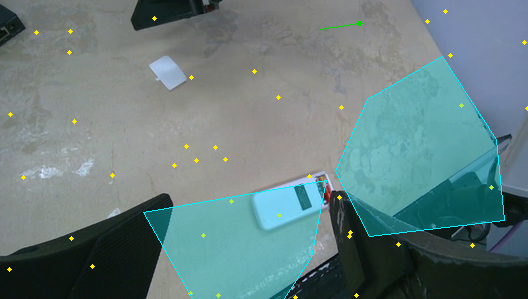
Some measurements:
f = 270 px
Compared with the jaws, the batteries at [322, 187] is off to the right.
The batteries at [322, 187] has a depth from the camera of 16.3 inches.
